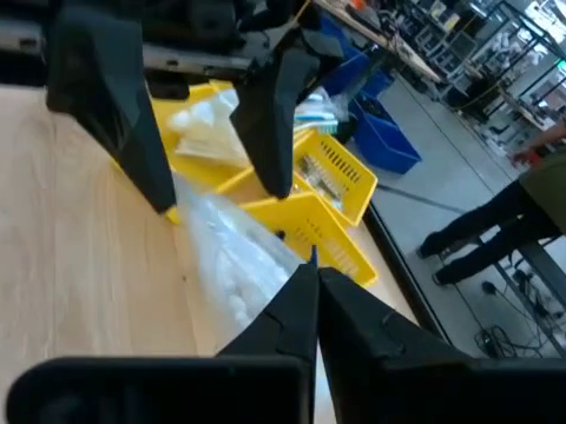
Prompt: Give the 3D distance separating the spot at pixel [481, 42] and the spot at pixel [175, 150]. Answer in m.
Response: 5.30 m

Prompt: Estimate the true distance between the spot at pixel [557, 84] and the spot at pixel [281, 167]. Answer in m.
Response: 5.23 m

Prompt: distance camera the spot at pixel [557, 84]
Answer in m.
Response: 4.22 m

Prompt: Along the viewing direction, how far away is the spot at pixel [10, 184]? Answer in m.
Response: 0.27 m

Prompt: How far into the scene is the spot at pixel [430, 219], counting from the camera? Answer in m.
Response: 2.99 m

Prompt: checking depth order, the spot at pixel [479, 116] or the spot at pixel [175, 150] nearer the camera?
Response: the spot at pixel [175, 150]

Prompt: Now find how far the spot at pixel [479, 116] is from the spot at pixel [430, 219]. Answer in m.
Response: 2.60 m

